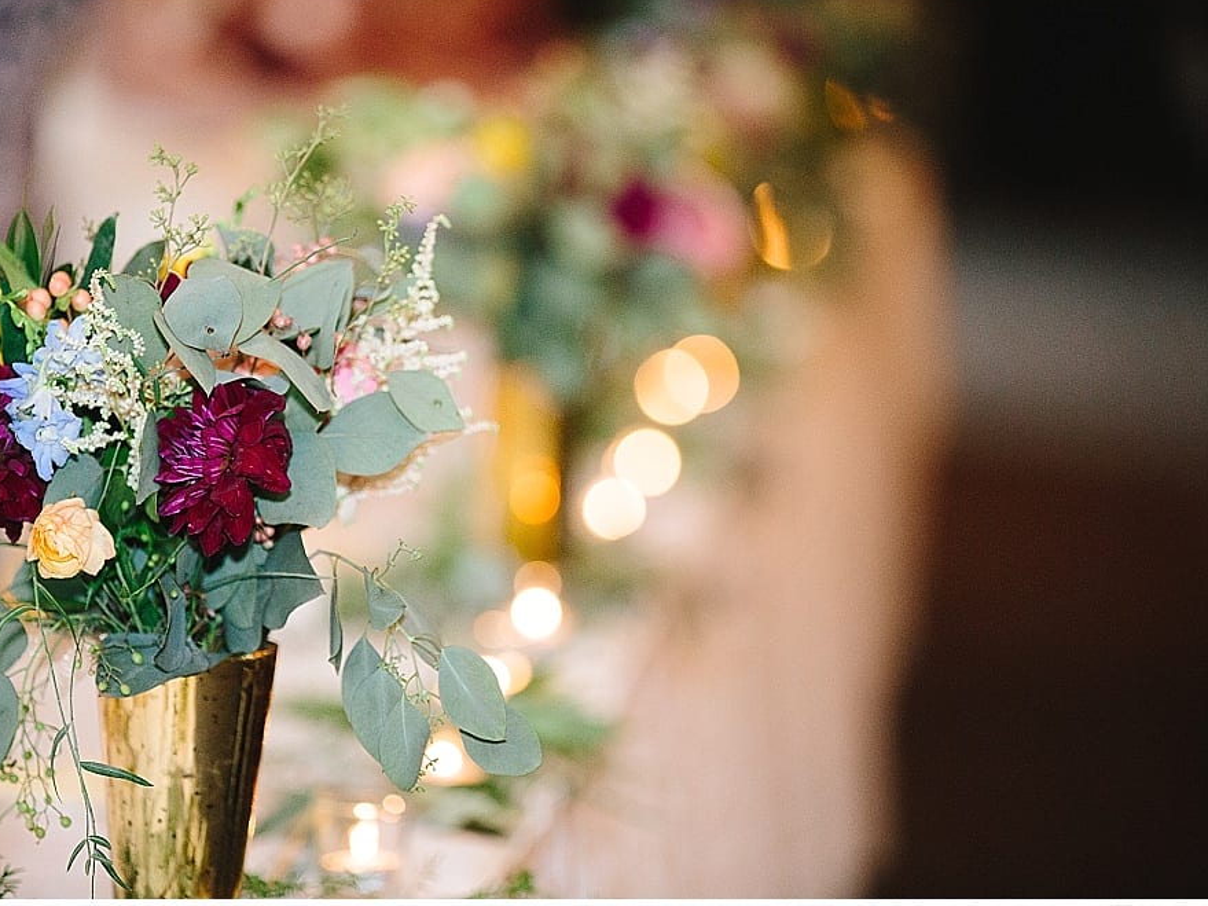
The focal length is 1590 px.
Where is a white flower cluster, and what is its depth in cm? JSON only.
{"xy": [412, 321], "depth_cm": 83.0}
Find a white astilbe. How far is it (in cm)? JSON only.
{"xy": [109, 384], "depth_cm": 72.1}
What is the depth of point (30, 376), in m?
0.73
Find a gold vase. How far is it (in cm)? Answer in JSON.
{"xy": [188, 778], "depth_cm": 78.9}
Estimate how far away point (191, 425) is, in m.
0.72
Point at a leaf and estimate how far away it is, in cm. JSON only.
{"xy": [368, 696], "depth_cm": 76.2}
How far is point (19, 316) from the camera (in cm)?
74.4
